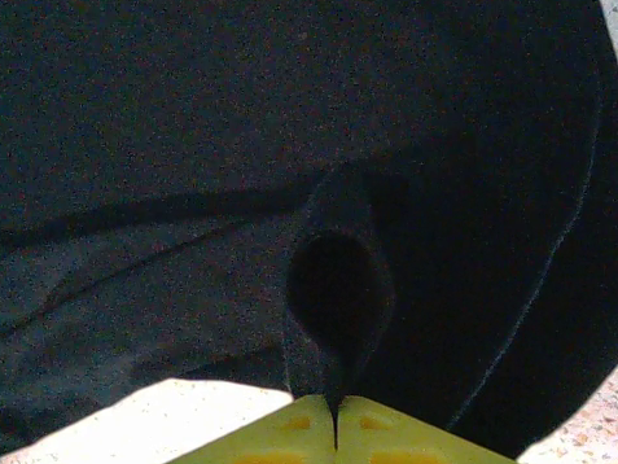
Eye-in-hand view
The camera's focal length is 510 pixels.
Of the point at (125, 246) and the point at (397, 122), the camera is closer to the point at (397, 122).
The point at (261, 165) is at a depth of 8.9in.
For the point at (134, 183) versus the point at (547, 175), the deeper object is the point at (134, 183).
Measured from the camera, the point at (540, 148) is 6.8in away.
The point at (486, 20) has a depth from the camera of 7.1in.
